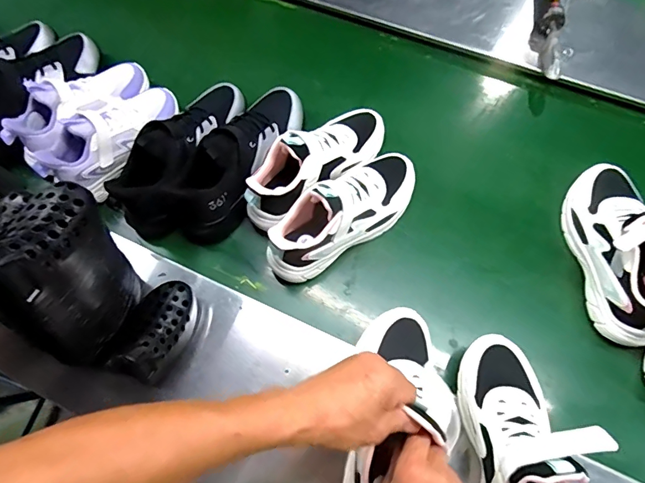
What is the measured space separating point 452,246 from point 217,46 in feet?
1.91

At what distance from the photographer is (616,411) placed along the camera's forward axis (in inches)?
23.29

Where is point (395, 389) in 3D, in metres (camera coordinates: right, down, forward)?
(0.065, 0.131, 0.379)

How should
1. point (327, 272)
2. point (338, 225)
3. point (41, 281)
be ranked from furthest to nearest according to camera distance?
point (327, 272)
point (338, 225)
point (41, 281)

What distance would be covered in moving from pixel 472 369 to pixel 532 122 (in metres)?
0.45

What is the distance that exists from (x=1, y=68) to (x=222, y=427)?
714 mm

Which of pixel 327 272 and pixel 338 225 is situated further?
pixel 327 272

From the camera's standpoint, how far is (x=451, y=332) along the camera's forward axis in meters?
0.62

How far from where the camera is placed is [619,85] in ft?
2.41

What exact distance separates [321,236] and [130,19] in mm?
701

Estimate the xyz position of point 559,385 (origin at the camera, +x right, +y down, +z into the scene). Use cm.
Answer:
(33.1, 20.1, 59.9)

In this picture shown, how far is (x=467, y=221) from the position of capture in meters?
0.68

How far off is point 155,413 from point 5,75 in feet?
2.19

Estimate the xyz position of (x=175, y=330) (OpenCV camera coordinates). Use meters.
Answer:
(-0.184, 0.112, 0.540)

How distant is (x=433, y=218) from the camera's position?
0.68 m

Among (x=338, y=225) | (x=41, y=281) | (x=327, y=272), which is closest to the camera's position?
(x=41, y=281)

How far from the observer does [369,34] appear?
791mm

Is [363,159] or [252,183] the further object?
[363,159]

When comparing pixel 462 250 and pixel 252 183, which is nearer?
pixel 252 183

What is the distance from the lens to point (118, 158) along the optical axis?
0.68 m

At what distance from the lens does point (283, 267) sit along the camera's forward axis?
2.006 feet

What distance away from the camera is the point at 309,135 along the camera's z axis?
622 millimetres

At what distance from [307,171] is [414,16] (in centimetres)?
44.5
